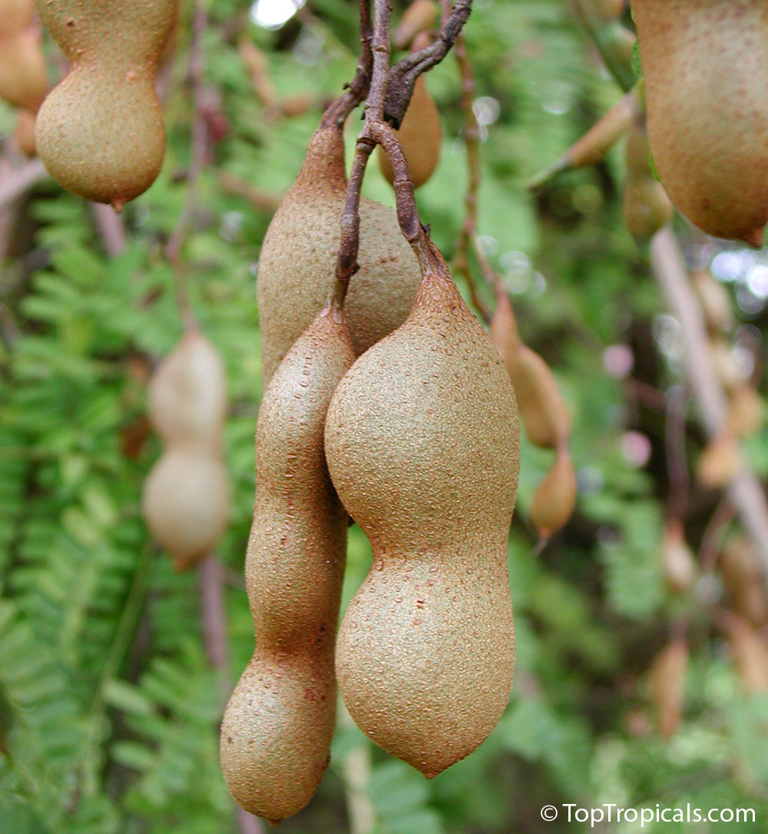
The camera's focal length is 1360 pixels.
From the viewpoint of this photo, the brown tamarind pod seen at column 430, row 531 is 7.8 in away.
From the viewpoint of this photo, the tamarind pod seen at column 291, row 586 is 8.3 in away.
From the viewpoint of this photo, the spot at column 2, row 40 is 10.8 in away.
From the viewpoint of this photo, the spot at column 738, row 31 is 7.0 in away.
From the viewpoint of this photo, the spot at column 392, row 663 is 7.5 in away.
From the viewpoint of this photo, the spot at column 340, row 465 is 7.8 in away.
